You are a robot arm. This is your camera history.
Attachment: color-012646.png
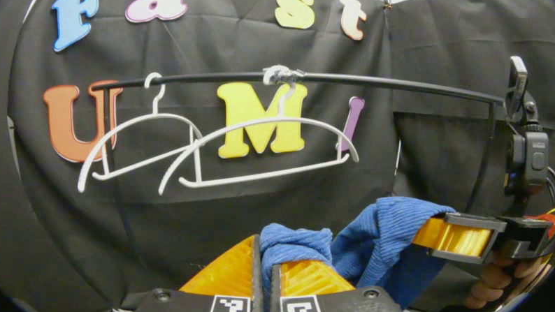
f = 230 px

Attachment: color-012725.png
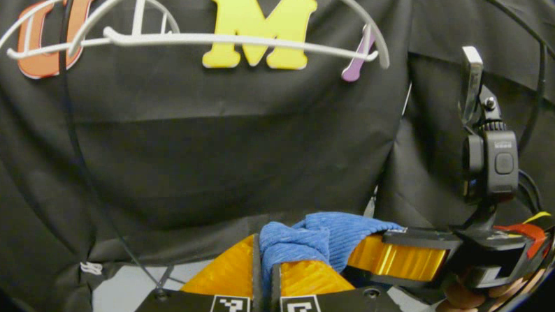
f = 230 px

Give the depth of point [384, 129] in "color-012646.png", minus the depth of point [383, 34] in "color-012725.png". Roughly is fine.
0.34 metres
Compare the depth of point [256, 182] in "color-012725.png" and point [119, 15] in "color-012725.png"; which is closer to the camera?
point [119, 15] in "color-012725.png"
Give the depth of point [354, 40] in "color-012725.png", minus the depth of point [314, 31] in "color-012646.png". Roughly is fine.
-0.13 metres
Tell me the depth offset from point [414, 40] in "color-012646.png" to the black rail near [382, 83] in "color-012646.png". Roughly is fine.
-0.52 metres
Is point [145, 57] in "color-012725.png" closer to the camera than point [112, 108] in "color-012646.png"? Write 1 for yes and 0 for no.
1
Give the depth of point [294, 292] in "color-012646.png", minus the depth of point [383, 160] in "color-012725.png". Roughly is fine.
-0.92 metres
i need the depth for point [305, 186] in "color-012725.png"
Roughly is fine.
0.97 metres
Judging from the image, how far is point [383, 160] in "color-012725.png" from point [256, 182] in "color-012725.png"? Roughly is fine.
0.61 metres
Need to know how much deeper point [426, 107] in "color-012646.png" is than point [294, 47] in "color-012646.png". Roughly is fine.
0.12 metres
